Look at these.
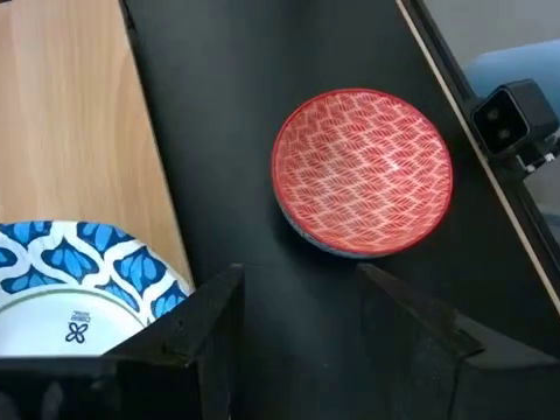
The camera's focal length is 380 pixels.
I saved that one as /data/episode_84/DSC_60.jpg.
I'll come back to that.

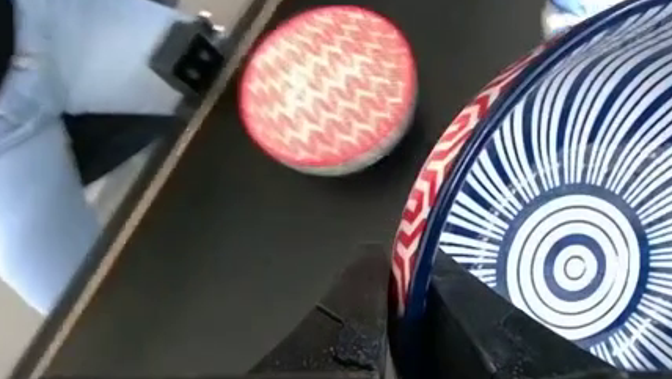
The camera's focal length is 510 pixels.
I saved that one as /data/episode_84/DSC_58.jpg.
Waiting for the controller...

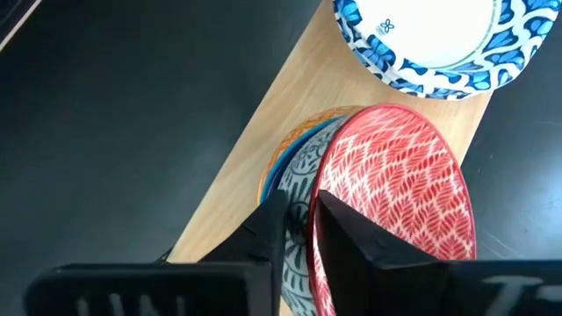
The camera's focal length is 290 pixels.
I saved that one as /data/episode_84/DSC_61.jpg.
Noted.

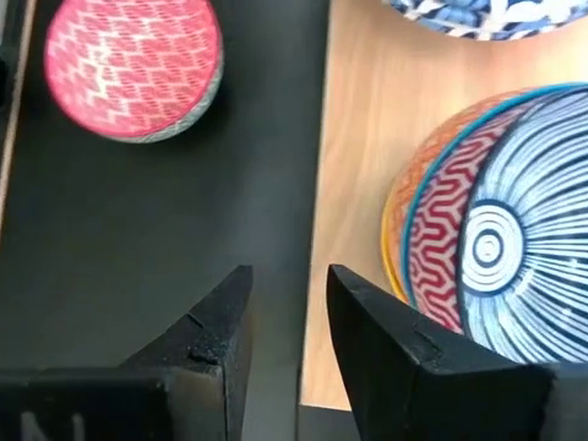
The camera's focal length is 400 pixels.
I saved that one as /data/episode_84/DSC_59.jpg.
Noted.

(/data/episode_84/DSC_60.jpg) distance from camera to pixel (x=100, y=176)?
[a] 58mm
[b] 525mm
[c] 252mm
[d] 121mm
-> c
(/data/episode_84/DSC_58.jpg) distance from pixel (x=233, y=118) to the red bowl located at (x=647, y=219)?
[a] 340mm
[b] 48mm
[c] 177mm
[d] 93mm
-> a
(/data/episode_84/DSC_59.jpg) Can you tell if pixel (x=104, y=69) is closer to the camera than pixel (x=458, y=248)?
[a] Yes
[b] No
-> b
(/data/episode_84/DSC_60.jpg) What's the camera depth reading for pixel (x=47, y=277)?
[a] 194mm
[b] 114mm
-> a
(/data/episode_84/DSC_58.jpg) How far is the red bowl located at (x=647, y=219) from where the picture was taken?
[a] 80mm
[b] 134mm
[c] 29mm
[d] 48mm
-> b
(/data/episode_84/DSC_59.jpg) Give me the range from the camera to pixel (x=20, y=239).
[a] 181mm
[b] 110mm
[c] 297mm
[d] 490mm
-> c
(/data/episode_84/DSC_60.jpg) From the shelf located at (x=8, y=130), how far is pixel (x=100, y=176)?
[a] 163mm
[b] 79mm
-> b
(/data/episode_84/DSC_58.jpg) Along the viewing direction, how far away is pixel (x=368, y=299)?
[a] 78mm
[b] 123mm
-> a
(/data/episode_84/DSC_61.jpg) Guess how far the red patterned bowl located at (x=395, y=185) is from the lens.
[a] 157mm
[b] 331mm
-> a
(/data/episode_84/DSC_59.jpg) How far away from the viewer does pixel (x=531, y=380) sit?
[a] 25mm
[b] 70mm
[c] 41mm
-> c
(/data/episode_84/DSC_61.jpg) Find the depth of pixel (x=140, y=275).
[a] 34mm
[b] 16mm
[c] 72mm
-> a
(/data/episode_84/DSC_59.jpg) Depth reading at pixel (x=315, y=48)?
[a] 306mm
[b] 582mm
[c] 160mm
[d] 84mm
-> a
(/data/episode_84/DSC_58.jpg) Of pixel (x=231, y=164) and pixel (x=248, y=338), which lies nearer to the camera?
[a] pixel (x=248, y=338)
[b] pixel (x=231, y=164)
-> a
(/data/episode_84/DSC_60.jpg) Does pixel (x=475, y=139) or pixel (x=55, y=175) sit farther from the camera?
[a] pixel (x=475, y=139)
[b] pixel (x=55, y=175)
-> a
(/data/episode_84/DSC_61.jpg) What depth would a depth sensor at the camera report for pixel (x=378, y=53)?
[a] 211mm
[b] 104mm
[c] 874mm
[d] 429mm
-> a
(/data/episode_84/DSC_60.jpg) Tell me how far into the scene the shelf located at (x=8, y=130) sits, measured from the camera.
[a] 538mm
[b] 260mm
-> b
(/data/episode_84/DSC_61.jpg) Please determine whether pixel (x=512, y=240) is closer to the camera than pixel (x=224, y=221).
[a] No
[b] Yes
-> a
